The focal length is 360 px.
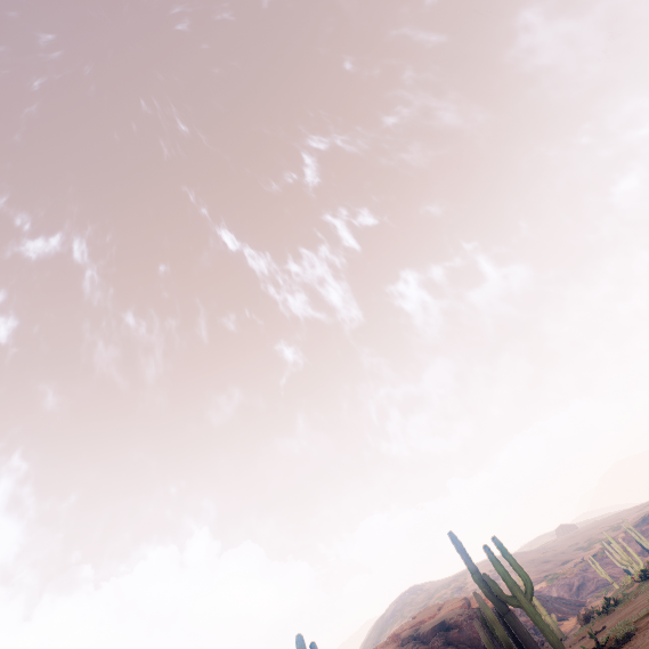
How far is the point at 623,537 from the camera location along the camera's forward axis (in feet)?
174

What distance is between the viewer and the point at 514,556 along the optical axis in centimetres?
7182

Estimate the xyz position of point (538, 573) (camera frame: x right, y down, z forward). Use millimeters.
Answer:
(36958, 42930, 58887)

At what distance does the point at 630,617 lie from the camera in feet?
32.9

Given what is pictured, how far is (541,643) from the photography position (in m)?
17.7

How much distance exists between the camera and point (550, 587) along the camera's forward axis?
1973 inches

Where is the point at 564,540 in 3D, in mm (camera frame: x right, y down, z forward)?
(51448, 46473, 73543)

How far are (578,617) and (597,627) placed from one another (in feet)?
25.3

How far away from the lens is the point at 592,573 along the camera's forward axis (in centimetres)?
4857

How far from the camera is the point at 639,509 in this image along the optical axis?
230ft

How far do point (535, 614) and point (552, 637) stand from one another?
1.64 ft

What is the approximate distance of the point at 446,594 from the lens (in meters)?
65.3

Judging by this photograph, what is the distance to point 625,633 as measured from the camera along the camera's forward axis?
7720 mm

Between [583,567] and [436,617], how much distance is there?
4694 centimetres

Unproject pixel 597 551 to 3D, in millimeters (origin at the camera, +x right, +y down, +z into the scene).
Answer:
(44239, 36977, 55288)
